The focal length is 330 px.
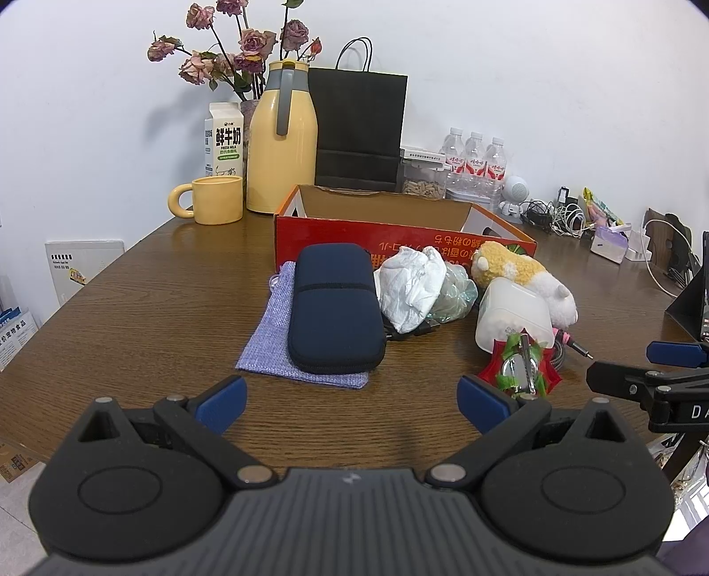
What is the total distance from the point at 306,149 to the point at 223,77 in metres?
0.283

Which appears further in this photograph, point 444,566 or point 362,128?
point 362,128

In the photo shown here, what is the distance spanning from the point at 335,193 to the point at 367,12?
1.867ft

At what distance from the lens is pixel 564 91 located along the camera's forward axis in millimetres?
719

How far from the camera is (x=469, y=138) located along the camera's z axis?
2.594ft

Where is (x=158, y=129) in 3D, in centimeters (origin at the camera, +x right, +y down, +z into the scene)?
(-54.8, -47.4, 73.5)

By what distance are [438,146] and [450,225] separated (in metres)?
0.352

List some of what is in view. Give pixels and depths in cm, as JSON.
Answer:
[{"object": "box", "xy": [398, 230], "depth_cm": 36.1}, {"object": "case", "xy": [333, 305], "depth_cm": 26.1}]

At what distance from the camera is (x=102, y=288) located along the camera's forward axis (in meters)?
0.316

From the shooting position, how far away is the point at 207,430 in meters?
0.074

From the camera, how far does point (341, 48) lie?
67.7 cm

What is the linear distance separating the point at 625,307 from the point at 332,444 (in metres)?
0.526

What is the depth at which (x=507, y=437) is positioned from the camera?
0.232ft

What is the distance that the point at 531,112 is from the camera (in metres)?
0.760

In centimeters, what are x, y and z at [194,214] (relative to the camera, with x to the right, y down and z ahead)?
(-29.0, -15.0, 54.8)

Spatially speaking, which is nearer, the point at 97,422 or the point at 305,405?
the point at 97,422

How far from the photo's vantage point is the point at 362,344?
0.782ft

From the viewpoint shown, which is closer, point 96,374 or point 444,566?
point 444,566
